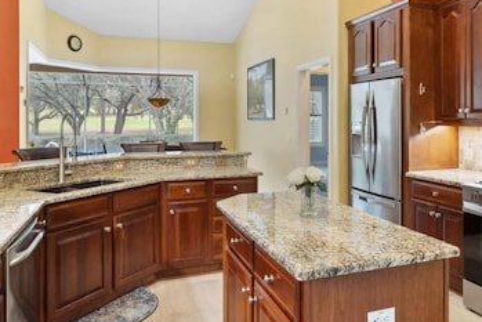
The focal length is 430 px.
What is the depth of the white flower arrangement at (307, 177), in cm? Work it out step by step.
Edge pixels: (287, 177), (326, 179)
Actual size ≈ 19.3 cm
Size in pixels = sqrt((326 - 287)^2 + (179 - 177)^2) = 39 px
Distance from the camera = focal length * actual size / size in pixels = 430 * 19.3 / 39 = 212.8 cm
